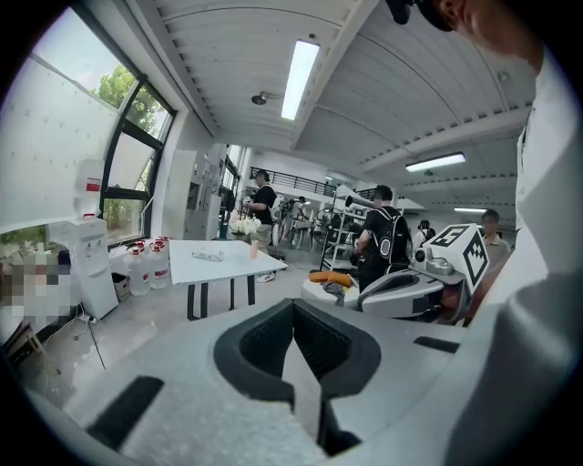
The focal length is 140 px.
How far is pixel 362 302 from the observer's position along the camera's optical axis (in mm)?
149

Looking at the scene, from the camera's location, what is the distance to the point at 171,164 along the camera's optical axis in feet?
5.345

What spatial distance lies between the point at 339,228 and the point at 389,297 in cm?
325.3

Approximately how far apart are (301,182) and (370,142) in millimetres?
2883

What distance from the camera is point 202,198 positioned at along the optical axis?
7.405 ft

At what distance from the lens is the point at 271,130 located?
269.7 centimetres

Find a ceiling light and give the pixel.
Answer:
[300, 77]

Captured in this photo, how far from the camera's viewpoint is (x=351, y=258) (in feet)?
9.513

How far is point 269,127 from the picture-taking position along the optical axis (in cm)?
258.7

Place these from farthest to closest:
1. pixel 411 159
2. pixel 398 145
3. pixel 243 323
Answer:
1. pixel 411 159
2. pixel 398 145
3. pixel 243 323

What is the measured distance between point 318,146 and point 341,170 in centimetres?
92.5

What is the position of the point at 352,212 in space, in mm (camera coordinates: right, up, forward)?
(1521, 469, 3213)

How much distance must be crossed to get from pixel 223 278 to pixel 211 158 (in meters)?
3.647

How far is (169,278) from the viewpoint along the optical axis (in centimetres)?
141.3

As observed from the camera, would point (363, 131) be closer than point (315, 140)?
Yes

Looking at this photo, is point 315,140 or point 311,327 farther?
point 315,140

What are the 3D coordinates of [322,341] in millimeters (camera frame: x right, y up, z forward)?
(19, -68, 70)

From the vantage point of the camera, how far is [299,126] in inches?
83.95
